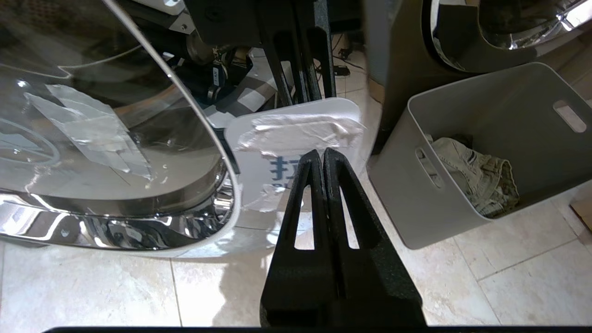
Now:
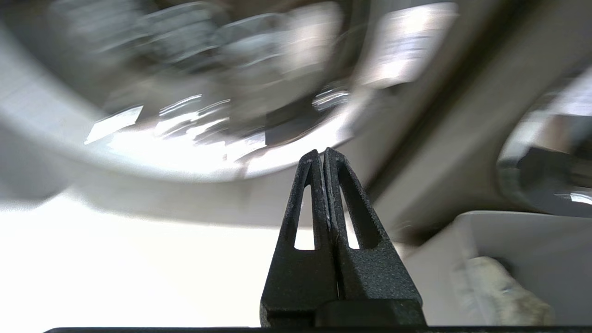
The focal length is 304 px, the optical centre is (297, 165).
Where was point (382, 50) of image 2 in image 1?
out of view
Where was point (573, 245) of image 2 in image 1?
[515, 96]
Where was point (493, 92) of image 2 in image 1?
out of view
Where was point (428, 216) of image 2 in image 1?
[378, 118]
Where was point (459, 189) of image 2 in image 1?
[397, 79]
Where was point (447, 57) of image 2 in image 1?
out of view
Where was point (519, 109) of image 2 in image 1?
out of view
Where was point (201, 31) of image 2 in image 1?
out of view
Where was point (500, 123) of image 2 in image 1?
out of view
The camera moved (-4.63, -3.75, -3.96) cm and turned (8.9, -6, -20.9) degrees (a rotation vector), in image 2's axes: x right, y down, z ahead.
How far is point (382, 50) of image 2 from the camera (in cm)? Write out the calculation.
In image 1: out of view, so can't triangulate
Depth ≈ 37.4 cm
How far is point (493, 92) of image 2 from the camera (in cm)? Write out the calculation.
In image 1: out of view, so can't triangulate
Depth ≈ 43.3 cm
